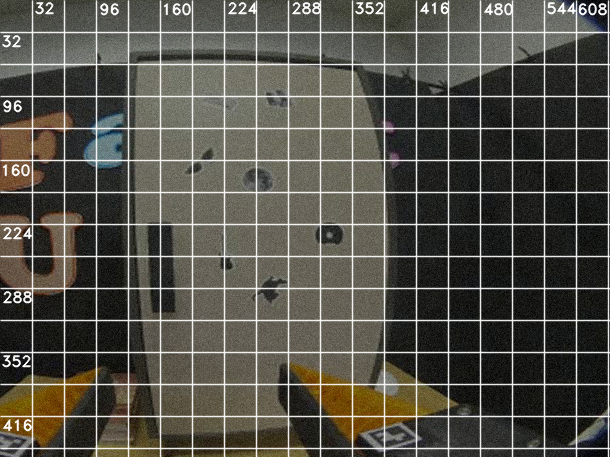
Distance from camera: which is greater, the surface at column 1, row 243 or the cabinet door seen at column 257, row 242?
surface at column 1, row 243
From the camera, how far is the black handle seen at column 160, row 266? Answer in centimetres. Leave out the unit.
41
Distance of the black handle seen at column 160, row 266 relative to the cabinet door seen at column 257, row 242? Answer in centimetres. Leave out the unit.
14
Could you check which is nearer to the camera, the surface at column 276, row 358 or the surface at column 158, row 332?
surface at column 158, row 332
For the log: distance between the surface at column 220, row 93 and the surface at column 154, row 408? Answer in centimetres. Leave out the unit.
61
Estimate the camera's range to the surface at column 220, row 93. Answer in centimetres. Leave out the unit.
44
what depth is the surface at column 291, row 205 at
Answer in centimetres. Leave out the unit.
48
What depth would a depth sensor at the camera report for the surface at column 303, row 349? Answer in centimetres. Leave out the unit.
51
